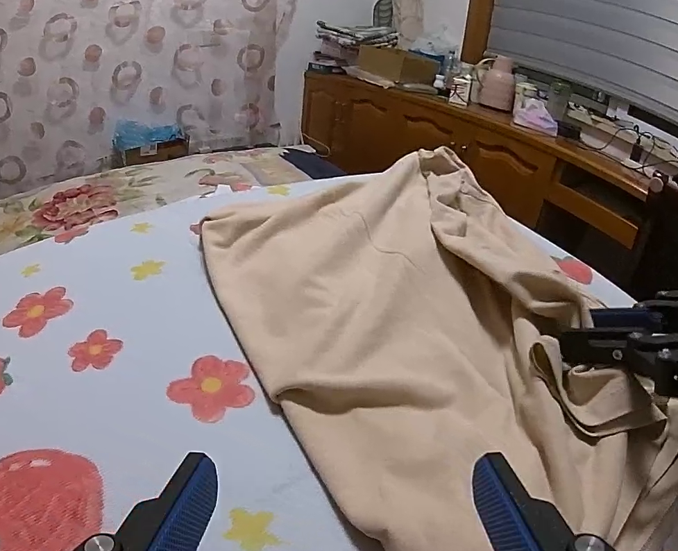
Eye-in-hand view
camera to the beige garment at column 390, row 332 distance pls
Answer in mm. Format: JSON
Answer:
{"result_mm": 225}
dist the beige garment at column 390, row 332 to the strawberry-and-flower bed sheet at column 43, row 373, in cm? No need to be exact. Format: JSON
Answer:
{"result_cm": 20}
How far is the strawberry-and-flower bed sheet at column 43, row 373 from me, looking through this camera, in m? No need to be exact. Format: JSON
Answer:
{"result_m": 0.20}
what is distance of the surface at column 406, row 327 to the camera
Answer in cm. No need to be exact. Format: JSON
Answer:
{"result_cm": 23}
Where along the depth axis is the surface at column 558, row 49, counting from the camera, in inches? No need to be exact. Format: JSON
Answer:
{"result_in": 58}
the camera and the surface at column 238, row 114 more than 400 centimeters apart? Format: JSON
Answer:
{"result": false}
